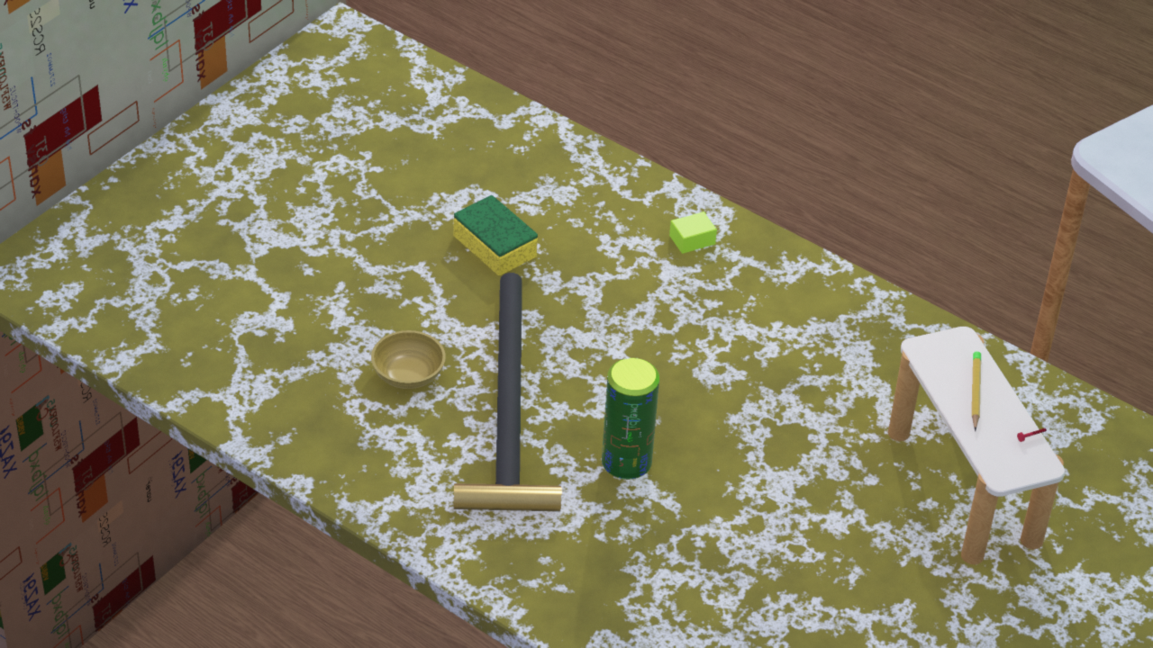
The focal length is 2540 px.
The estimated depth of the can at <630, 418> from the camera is 2.6 meters.
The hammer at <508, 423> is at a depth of 2.7 meters.
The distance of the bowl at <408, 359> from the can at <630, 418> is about 0.3 meters.
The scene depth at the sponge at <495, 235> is 2.9 meters.
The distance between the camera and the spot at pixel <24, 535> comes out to 3.2 meters.
